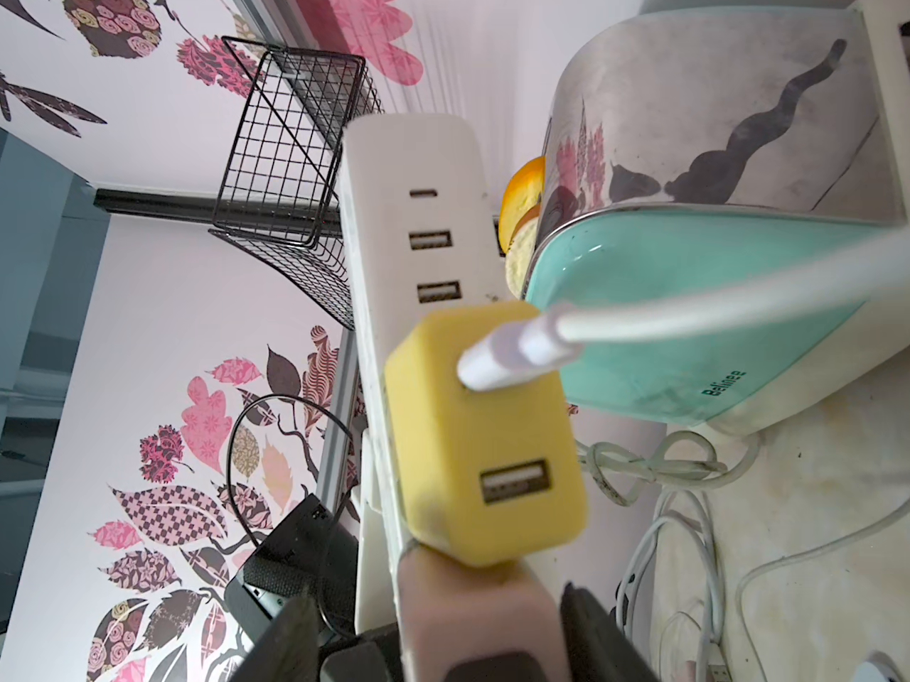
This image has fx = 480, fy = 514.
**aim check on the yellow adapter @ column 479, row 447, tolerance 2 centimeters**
No

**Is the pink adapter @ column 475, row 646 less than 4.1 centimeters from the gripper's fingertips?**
Yes

